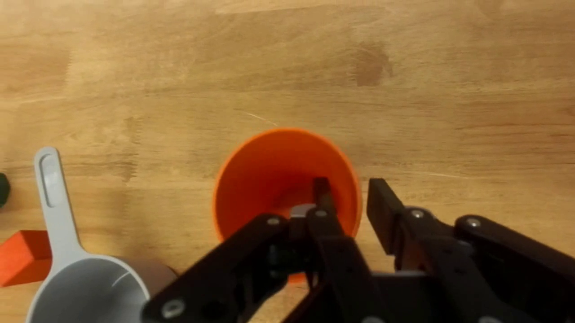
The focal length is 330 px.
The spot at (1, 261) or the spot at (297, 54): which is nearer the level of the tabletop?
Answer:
the spot at (297, 54)
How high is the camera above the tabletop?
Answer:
250 mm
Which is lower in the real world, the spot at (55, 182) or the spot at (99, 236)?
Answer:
the spot at (99, 236)
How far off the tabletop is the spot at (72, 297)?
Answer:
35 mm
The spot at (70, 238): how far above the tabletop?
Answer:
59 mm
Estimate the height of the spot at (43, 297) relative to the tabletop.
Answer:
55 mm
